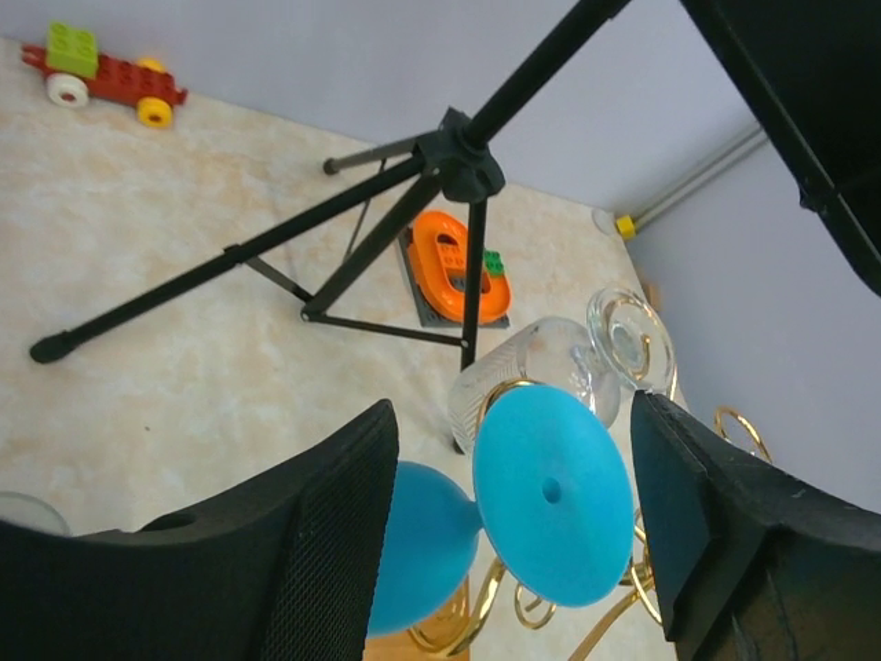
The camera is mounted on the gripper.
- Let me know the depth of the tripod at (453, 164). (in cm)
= 37.9
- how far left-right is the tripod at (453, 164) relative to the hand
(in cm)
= left 4.4
